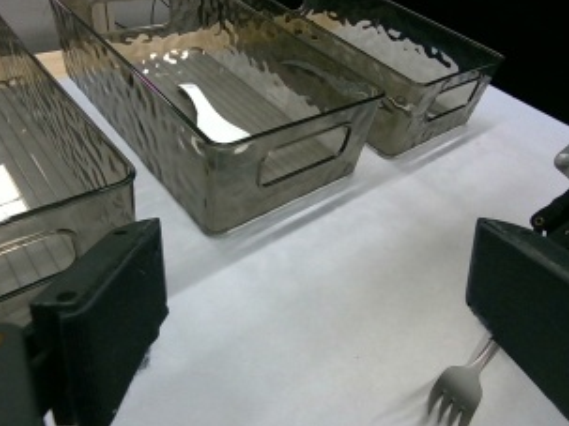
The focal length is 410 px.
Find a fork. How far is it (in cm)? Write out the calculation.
Pixel: (459, 385)
Edges: (443, 370), (481, 390)
Size in pixels = √((481 - 443)² + (390 - 370)²) = 43 px
Actual size ≈ 2.3 cm
Depth = focal length · actual size / size in pixels = 410 · 2.3 / 43 = 21.9 cm
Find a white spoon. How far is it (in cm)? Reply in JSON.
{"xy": [220, 130], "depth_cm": 33.8}
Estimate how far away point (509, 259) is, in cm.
8.2
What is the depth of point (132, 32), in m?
0.411
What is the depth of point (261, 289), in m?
0.252
